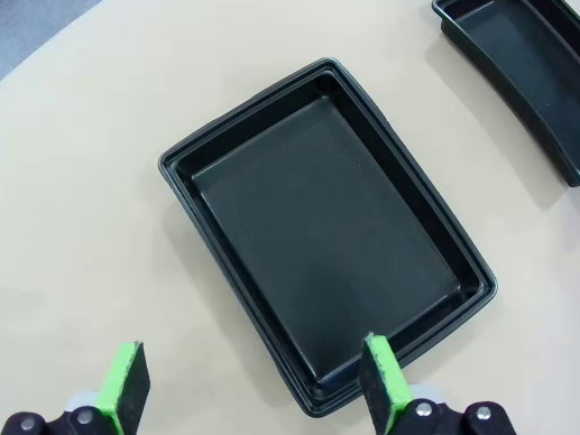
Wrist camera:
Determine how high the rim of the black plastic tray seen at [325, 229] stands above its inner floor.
1.1 inches

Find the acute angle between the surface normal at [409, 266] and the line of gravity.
2 deg

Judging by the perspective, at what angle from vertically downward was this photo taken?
11 deg

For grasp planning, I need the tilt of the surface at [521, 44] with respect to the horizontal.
0 deg

